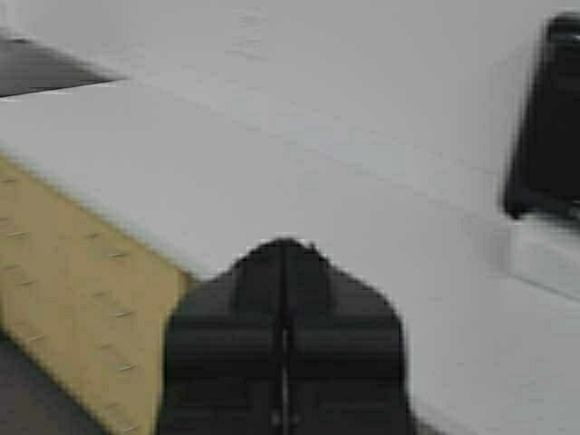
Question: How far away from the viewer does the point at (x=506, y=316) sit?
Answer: I'd estimate 0.913 meters.

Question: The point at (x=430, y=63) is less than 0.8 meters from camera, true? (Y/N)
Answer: N

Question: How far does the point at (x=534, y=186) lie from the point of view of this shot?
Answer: The point at (x=534, y=186) sits about 0.940 meters away.

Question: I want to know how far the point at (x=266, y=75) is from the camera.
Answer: That's 1.491 meters.

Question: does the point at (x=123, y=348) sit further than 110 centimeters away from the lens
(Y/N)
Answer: Y

